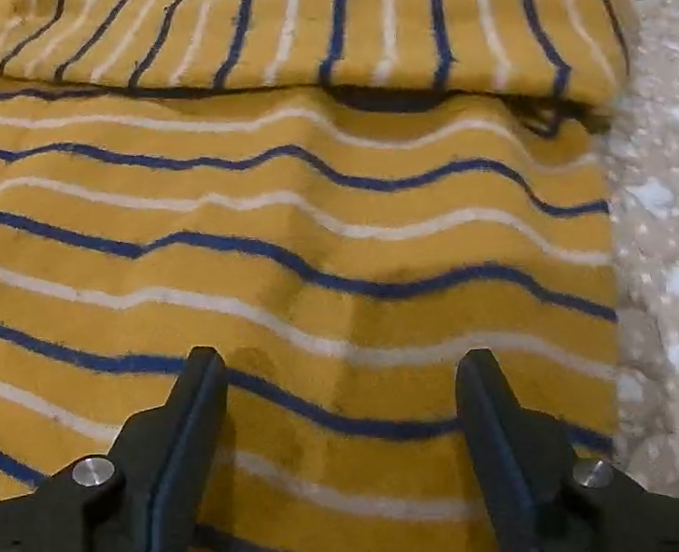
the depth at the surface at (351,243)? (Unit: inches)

6.8 in from the camera.

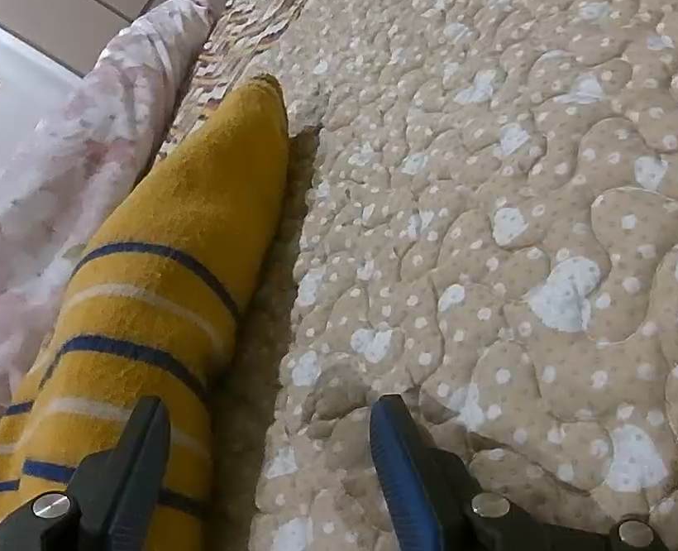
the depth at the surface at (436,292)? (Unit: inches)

5.5 in from the camera.

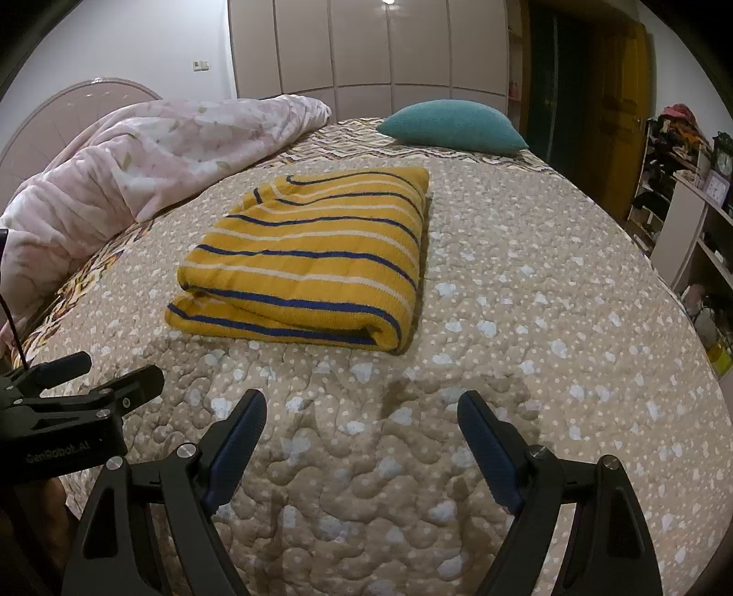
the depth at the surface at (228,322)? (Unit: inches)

7.9 in from the camera.

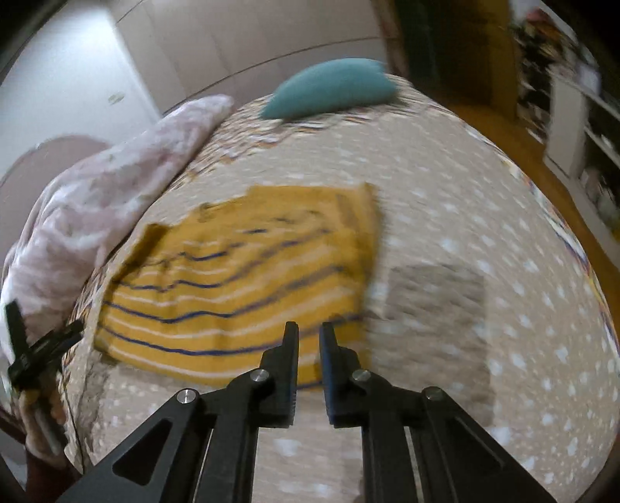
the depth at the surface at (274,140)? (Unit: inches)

21.8 in from the camera.

